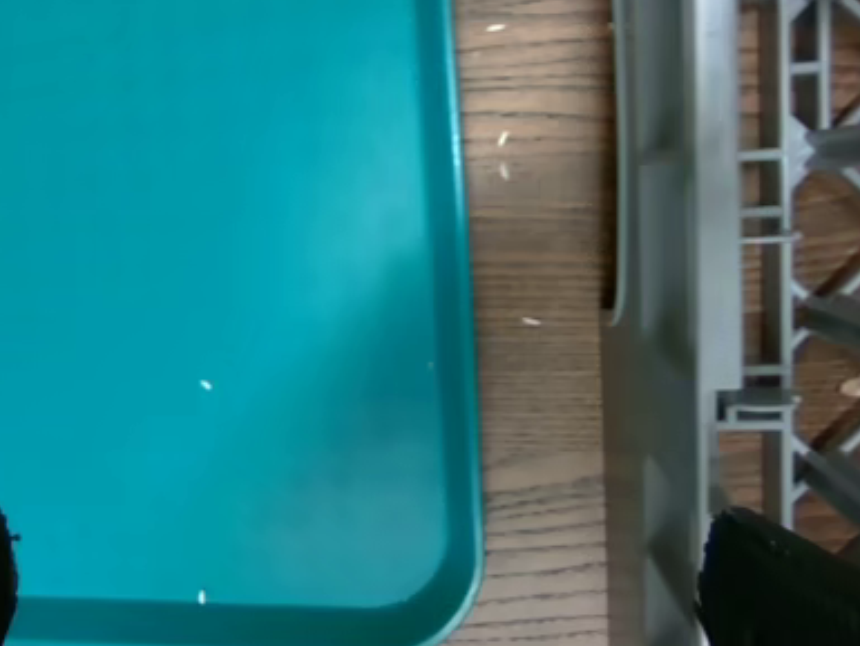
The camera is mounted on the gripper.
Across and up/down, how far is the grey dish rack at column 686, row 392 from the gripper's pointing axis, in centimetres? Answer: right: 7.8 centimetres, down: 2.4 centimetres
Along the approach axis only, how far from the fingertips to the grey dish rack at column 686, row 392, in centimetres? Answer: around 7.3 centimetres
